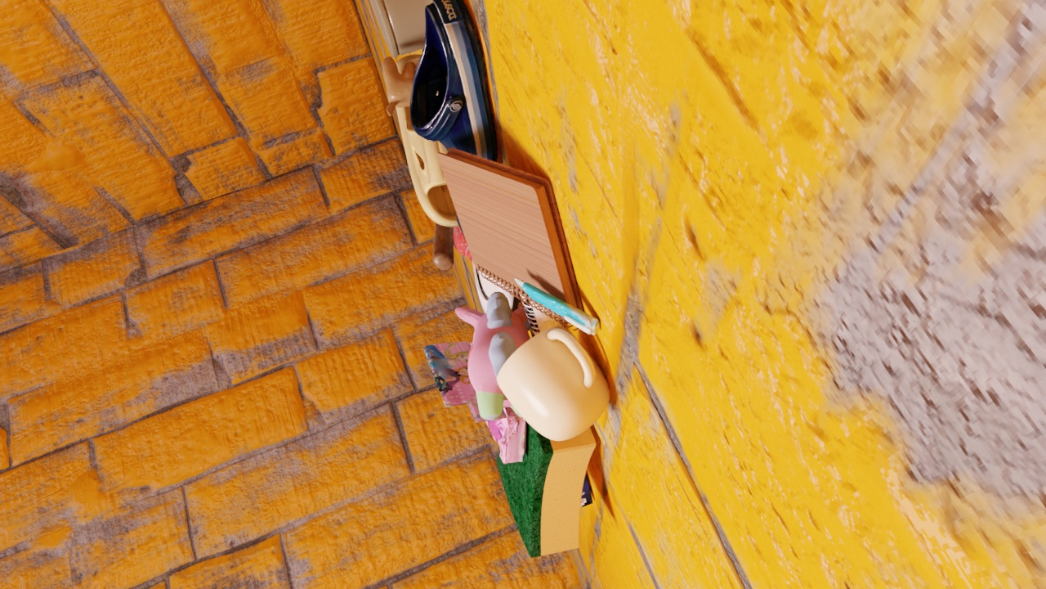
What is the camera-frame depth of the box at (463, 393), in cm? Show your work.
Edge pixels: (437, 344), (518, 462)
Actual span across the line of sight: about 21.1 cm
Span in pixels = sqrt((518 - 437)^2 + (462 - 344)^2) = 143 px
Focal length: about 750 px
Distance = focal length * actual span / span in pixels = 750 * 21.1 / 143 = 110.7 cm
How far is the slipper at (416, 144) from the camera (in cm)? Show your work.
Edge pixels: (400, 55), (439, 225)
Actual span across the line of sight: about 24.6 cm
Span in pixels = sqrt((439 - 400)^2 + (225 - 55)^2) = 174 px
Distance = focal length * actual span / span in pixels = 750 * 24.6 / 174 = 106.0 cm
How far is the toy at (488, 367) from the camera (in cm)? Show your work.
Edge pixels: (466, 307), (490, 420)
Actual span across the line of sight: about 15.0 cm
Span in pixels = sqrt((490 - 466)^2 + (420 - 307)^2) = 116 px
Distance = focal length * actual span / span in pixels = 750 * 15.0 / 116 = 97.0 cm
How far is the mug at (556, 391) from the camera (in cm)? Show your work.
Edge pixels: (497, 383), (607, 383)
Actual span across the line of sight: about 11.6 cm
Span in pixels = 607 - 497 = 110 px
Distance = focal length * actual span / span in pixels = 750 * 11.6 / 110 = 79.1 cm
